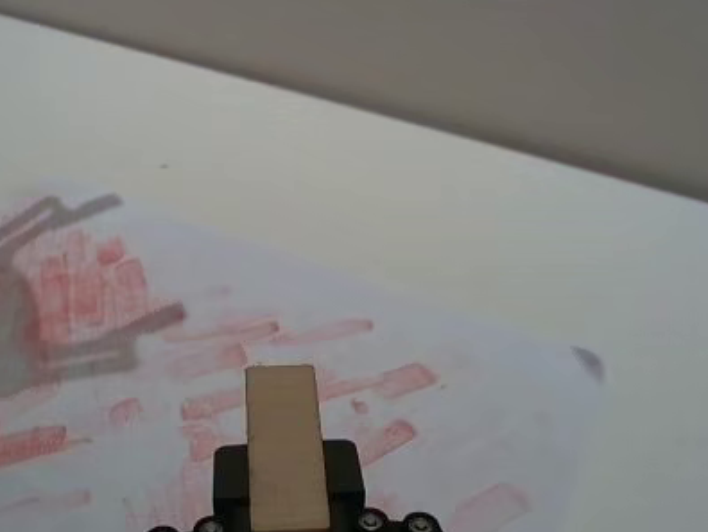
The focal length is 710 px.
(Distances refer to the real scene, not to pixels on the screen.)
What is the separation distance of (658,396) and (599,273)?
0.062 m

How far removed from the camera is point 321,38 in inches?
16.03

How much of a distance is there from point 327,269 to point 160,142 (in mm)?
139

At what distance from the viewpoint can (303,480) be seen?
6.15 inches

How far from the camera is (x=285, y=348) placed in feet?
0.937

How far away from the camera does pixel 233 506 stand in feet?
0.496

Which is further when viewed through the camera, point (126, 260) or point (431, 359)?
point (126, 260)

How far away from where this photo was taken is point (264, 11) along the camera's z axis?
16.38 inches

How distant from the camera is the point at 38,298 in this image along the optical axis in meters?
0.309

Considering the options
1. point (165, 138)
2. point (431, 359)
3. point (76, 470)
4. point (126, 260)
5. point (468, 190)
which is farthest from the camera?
point (165, 138)

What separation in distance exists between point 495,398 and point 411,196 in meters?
0.121

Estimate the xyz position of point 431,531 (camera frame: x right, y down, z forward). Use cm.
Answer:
(1.6, 5.4, 14.6)

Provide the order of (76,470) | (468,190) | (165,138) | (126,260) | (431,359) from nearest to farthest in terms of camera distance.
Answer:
1. (76,470)
2. (431,359)
3. (126,260)
4. (468,190)
5. (165,138)

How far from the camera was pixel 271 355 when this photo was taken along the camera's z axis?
0.930 feet

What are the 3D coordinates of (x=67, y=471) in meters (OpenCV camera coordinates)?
(-0.105, 0.076, 0.247)

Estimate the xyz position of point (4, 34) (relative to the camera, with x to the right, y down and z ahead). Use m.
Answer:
(-0.253, -0.168, 0.487)

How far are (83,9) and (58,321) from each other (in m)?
0.292

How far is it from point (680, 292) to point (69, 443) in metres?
0.249

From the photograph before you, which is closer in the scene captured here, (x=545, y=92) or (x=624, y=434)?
(x=624, y=434)

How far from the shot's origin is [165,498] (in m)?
0.239

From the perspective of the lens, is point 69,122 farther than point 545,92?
Yes

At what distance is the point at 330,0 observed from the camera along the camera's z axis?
38.9 centimetres

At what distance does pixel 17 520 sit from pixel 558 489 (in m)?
0.186
